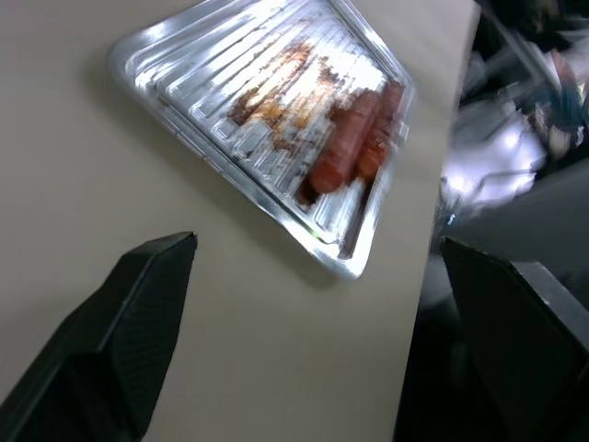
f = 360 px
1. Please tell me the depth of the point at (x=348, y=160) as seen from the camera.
approx. 201 mm
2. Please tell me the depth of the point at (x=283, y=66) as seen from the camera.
approx. 222 mm
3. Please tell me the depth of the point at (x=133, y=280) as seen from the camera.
approx. 67 mm
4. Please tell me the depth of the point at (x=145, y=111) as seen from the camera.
approx. 149 mm
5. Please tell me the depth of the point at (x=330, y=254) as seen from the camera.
approx. 174 mm
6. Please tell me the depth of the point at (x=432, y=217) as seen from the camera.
approx. 230 mm
